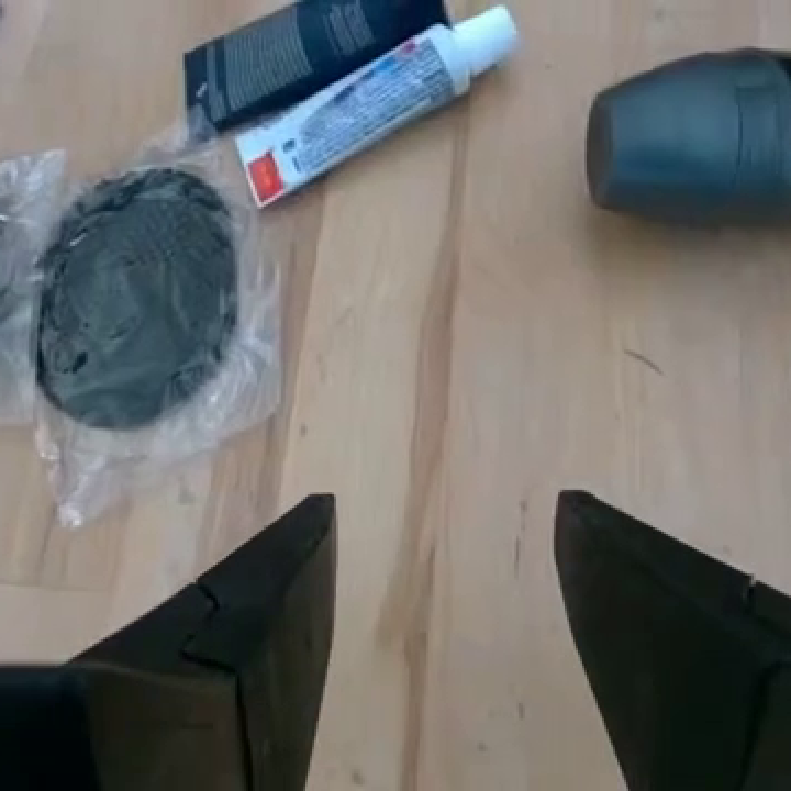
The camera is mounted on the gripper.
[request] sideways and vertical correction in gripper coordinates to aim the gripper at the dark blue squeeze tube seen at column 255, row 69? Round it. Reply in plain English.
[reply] The in-plane displacement from the gripper axis to the dark blue squeeze tube seen at column 255, row 69 amounts to 2 in left and 3 in up.
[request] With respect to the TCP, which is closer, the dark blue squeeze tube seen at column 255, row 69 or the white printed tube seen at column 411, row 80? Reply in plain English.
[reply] Comparing the dark blue squeeze tube seen at column 255, row 69 with the white printed tube seen at column 411, row 80, the fingertips are nearer to the white printed tube.
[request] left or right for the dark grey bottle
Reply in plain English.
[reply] With the gripper as reference, the dark grey bottle sits to the right.
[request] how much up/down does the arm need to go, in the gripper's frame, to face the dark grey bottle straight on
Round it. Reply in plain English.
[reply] To bring the jaws onto the dark grey bottle vertically in the wrist view, the gripper should travel 2 in up.
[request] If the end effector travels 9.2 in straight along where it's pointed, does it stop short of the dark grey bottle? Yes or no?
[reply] no
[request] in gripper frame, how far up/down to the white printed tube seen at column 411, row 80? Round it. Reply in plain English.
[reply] The up/down move of the end effector in its own frame that lines it up with the white printed tube seen at column 411, row 80 is 3 in up.
